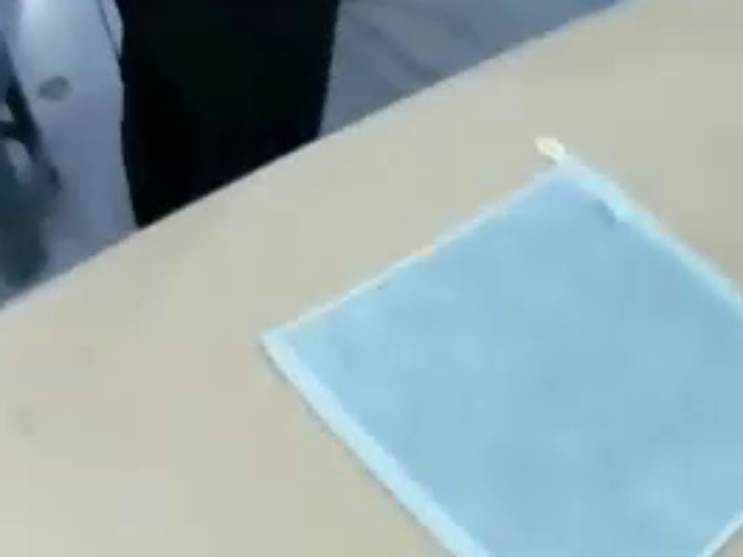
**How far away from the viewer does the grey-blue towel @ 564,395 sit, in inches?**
29.6 inches from the camera.

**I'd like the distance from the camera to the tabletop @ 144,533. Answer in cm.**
Somewhere near 64.7 centimeters.

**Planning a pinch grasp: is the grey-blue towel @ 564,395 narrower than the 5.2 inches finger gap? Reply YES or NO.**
NO

